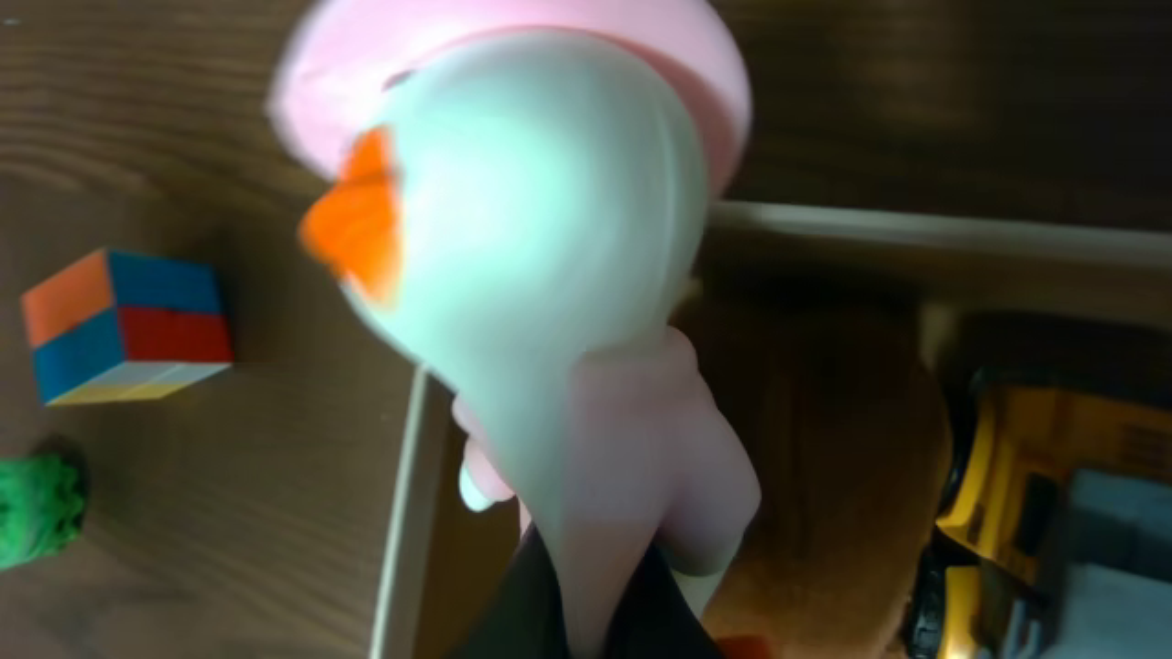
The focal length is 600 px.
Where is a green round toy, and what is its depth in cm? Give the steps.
Pixel: (43, 496)
Edges: (43, 456), (43, 555)
Size in the image = 555 − 456 = 99 px
Real size ≈ 4.7 cm
Distance from the camera = focal length × real size / size in the image = 600 × 4.7 / 99 = 28.5 cm
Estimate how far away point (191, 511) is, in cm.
27.4
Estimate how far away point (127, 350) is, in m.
0.227
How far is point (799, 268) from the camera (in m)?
0.195
